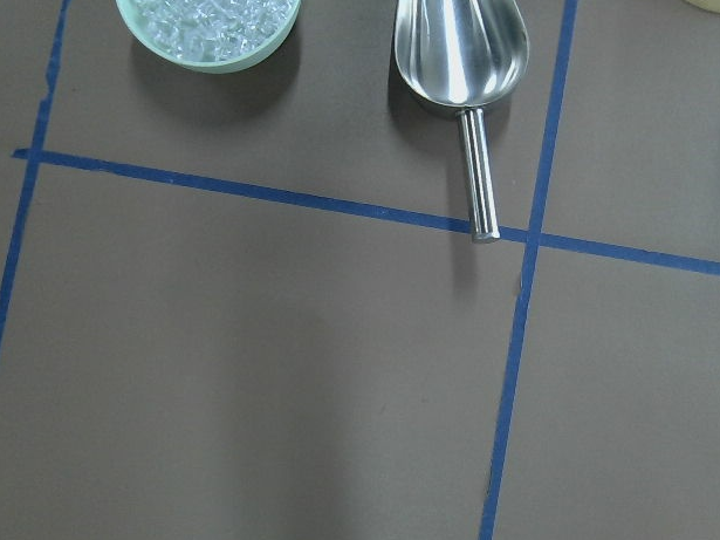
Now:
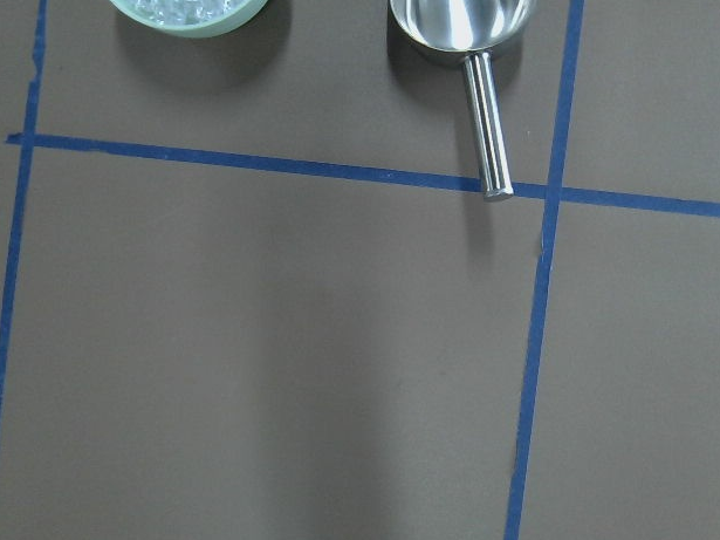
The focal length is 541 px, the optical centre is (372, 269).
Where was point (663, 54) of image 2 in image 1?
[635, 120]
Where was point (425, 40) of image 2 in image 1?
[425, 92]
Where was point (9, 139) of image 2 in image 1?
[16, 154]
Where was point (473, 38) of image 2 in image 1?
[468, 93]
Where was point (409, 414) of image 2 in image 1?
[390, 438]
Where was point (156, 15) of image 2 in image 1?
[174, 49]
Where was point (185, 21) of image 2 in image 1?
[202, 58]
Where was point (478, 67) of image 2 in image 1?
[472, 121]
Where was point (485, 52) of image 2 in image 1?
[479, 108]
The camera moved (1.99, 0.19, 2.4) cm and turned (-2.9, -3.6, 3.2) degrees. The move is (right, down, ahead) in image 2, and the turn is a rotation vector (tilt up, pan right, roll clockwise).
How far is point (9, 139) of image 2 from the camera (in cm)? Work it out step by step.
Same point in image 1: (16, 154)
Lens distortion: small
Without the rotation = (16, 154) rotated by (2.9, 3.6, -3.2) degrees = (53, 149)
Shift in x = 53 - 9 = 44 px
Pixels from centre = 53 - 372 = -319 px
Depth = (focal length · move right - pixels from centre · move ahead) / shift = (541 · 1.99 - (-319) · 2.4) / 44 = (1076.59 - (-765.6)) / 44 = 1842.19 / 44 = 41.9 cm
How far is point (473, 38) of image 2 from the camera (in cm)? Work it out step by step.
Same point in image 1: (468, 93)
Lens distortion: small
Without the rotation = (468, 93) rotated by (2.9, 3.6, -3.2) degrees = (494, 53)
Shift in x = 494 - 473 = 21 px
Pixels from centre = 494 - 372 = 122 px
Depth = (focal length · move right - pixels from centre · move ahead) / shift = (541 · 1.99 - 122 · 2.4) / 21 = (1076.59 - 292.8) / 21 = 783.79 / 21 = 37.3 cm
